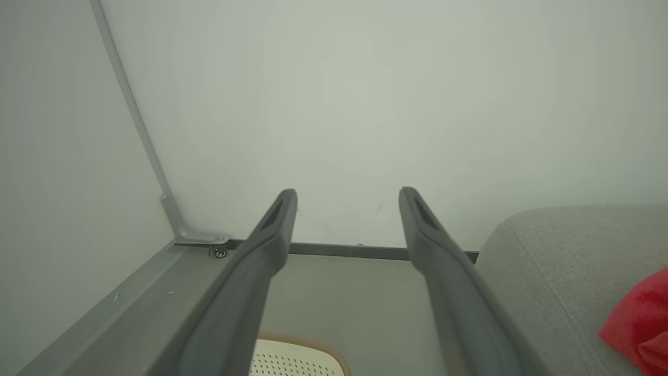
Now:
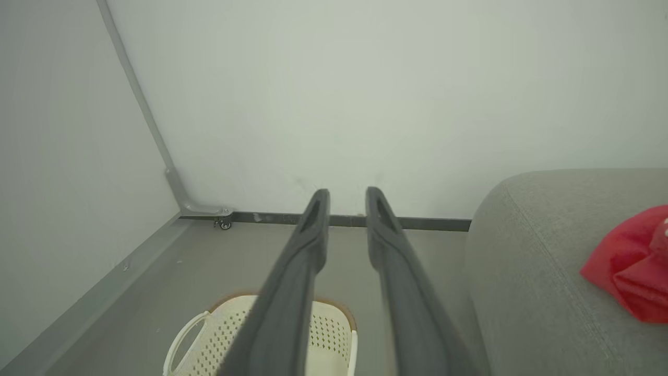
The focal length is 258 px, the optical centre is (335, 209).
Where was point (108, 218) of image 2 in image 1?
[99, 247]
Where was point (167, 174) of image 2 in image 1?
[163, 200]
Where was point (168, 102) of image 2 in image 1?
[168, 130]
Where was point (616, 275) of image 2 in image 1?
[641, 346]
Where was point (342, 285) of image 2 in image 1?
[339, 322]
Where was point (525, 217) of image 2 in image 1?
[534, 262]
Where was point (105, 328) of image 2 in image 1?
[88, 364]
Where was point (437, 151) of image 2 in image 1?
[438, 181]
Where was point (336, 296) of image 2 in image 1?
[333, 335]
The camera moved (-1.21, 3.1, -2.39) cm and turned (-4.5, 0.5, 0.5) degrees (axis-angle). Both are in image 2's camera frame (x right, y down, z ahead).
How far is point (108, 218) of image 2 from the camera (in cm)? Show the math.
Same point in image 1: (99, 247)
Lens distortion: too large to triangulate
Depth ≈ 74.2 cm
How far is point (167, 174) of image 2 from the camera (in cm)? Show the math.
Same point in image 1: (163, 200)
Lens distortion: small
With the camera's turn undone = (163, 200) rotated by (4.5, -0.5, -0.5) degrees = (159, 181)
Parallax in x = 159 − 167 = -8 px, too small to triangulate
Depth ≈ 94.0 cm
